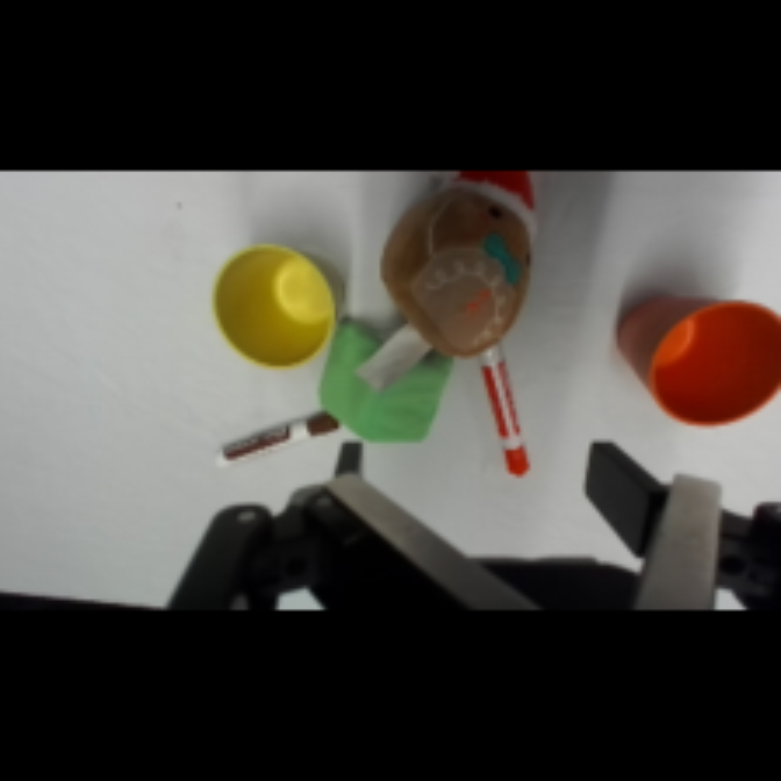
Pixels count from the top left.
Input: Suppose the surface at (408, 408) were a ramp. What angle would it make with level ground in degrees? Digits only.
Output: 43
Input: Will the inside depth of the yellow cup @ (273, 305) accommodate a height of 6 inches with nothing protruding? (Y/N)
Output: N
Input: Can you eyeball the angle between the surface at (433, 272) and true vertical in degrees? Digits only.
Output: 77
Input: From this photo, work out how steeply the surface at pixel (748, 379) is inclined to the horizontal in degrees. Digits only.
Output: 70
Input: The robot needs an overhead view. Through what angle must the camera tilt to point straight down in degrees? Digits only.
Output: 21
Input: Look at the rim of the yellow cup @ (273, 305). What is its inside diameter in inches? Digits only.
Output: 3
